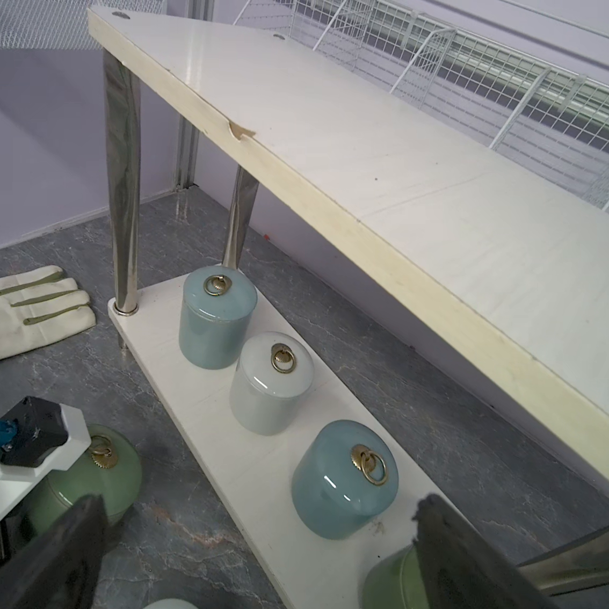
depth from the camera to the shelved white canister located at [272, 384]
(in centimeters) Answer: 33.4 centimeters
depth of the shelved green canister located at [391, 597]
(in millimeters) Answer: 264 millimeters
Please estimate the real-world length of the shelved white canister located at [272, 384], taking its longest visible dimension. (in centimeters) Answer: 10.1 centimeters
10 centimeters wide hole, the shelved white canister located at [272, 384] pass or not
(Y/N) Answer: Y
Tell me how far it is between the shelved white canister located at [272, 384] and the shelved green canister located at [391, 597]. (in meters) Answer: 0.173 meters
